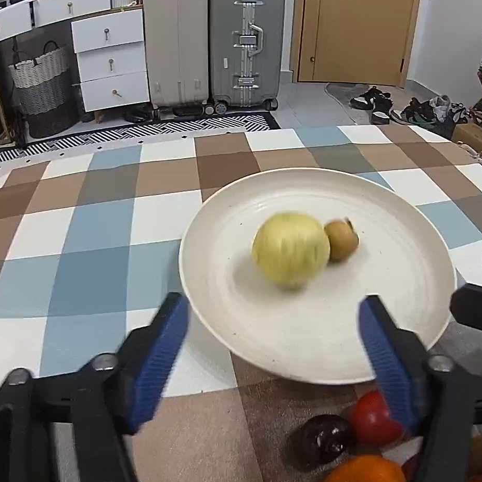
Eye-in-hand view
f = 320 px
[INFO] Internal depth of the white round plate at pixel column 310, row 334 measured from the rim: 2.3 centimetres
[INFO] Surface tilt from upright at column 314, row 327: 89 deg
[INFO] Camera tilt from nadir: 44 deg
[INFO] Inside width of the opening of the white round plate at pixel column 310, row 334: 18.7 centimetres
